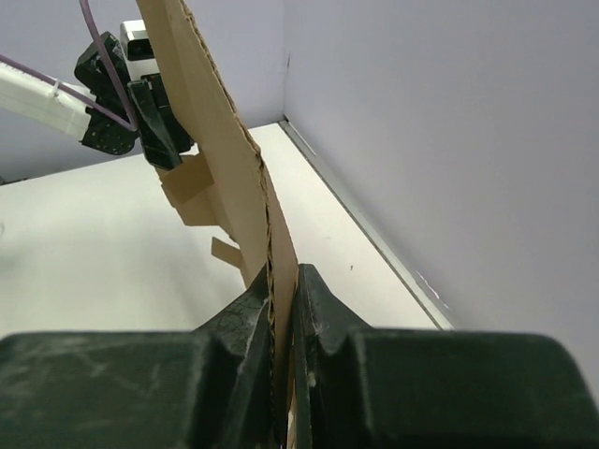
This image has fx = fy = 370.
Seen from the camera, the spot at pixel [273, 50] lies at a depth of 0.951 m.
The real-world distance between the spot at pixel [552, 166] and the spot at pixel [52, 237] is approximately 0.861 m.
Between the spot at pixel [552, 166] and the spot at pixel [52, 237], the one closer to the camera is the spot at pixel [552, 166].
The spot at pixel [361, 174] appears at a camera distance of 0.808 m.
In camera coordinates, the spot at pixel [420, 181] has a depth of 0.640 m.
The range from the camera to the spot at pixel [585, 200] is 0.400 m.
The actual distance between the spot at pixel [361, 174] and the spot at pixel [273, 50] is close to 0.423 m.
